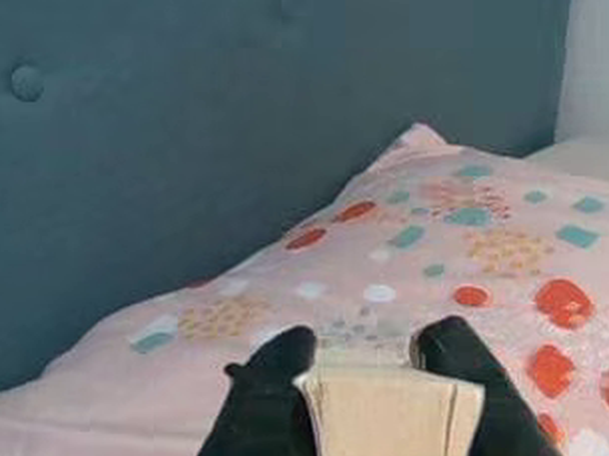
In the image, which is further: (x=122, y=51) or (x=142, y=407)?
(x=122, y=51)

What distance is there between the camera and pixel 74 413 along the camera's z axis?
0.43 m

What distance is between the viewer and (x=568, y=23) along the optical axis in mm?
936

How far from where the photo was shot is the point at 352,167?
0.75 metres

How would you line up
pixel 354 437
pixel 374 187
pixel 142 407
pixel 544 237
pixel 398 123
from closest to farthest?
pixel 354 437 < pixel 142 407 < pixel 544 237 < pixel 374 187 < pixel 398 123

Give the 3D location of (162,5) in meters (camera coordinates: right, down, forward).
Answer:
(-0.096, -0.150, 0.551)

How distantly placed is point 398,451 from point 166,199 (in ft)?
1.79

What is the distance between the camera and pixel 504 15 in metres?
0.85

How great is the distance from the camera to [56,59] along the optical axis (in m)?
0.51

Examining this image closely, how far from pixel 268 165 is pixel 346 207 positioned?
87mm

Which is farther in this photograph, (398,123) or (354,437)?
(398,123)

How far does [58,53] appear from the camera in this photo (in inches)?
19.99

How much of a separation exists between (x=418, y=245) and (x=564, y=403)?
146 mm

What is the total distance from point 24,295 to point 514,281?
32.1 centimetres

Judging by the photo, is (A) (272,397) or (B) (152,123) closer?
(A) (272,397)

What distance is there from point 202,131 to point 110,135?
81mm

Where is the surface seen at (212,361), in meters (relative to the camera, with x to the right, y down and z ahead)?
(-0.052, 0.075, 0.455)

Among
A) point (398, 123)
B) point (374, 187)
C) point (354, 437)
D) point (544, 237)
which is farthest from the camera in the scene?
point (398, 123)

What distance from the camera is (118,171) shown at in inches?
22.36

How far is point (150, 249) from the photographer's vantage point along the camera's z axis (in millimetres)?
610

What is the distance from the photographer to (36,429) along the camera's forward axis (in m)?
0.42

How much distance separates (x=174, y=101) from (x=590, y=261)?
30.3 cm

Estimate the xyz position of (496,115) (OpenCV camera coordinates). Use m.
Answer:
(0.209, -0.123, 0.899)
